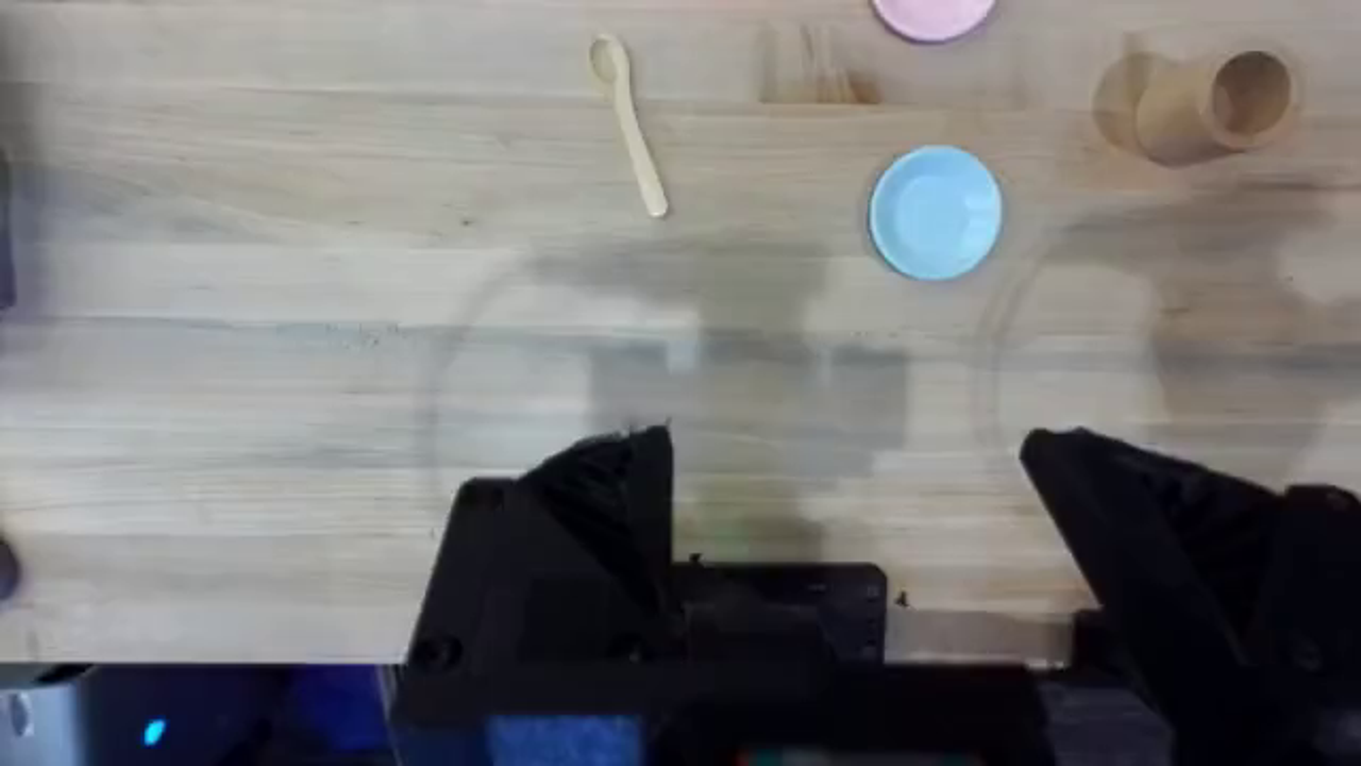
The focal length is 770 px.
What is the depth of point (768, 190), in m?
0.469
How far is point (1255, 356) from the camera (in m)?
0.487
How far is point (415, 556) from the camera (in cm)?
49.2
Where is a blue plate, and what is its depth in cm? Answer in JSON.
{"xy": [938, 194], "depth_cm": 46.5}
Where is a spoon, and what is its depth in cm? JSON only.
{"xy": [611, 71], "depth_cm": 45.9}
